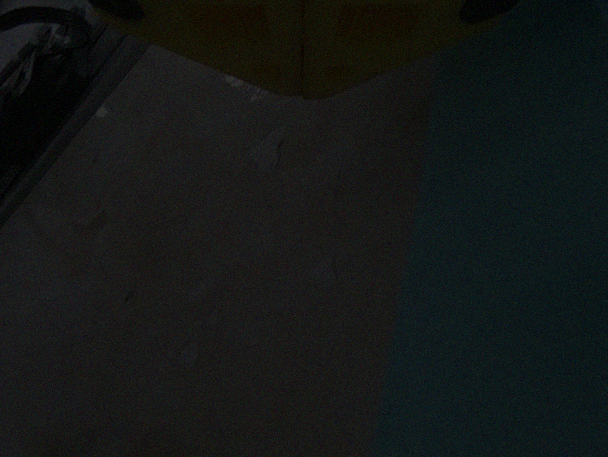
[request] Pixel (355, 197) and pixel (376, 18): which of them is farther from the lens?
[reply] pixel (355, 197)
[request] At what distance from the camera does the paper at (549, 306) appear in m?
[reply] 0.072
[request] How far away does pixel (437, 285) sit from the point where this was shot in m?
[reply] 0.086
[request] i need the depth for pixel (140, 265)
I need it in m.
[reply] 0.162
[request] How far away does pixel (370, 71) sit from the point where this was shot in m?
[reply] 0.080
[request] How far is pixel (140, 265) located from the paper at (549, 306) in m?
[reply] 0.127
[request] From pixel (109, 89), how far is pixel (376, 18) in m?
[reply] 0.196
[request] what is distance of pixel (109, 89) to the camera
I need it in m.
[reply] 0.238
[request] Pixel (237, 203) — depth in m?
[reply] 0.135
